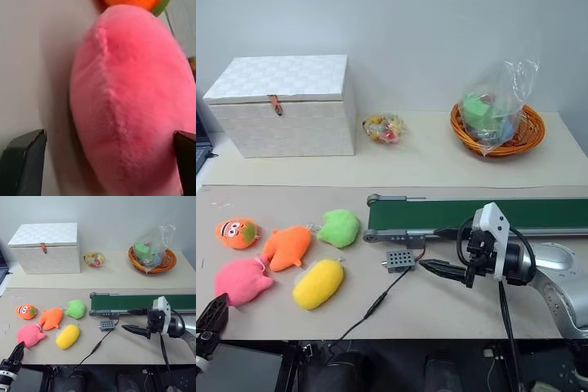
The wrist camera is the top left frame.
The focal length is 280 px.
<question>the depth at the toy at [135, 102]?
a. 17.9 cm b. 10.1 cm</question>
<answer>b. 10.1 cm</answer>
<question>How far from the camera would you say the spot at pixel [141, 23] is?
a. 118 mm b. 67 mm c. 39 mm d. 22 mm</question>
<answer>a. 118 mm</answer>
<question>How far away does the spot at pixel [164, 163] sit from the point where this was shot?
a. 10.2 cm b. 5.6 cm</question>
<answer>a. 10.2 cm</answer>
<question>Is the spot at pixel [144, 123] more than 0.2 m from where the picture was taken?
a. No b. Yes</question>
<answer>a. No</answer>
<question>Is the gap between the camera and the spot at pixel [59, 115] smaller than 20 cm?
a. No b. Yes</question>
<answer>b. Yes</answer>
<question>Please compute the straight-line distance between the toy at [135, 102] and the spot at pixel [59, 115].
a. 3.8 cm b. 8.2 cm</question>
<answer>a. 3.8 cm</answer>
